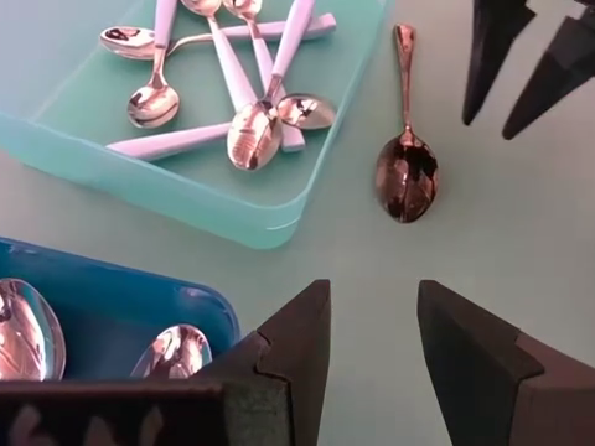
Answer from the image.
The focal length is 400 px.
Check which of the surface at (396, 130) and the surface at (533, 278) is farther from the camera.

The surface at (396, 130).

I want to know how far the surface at (176, 171) is from the camera. No need to be exact.

24 centimeters.

camera to the surface at (290, 155) distance pls
No need to be exact.

25 centimeters.

i need the depth for the surface at (66, 25)
No need to be exact.

28 centimeters.

what depth is the surface at (135, 236) at
No need to be exact.

22 centimeters.

How far away from the viewer does the surface at (115, 53) sit? No need to be exact.

27 centimeters.

Length of the straight line joining the surface at (176, 171) and the surface at (135, 236)? No need to be exact.

4 centimeters.

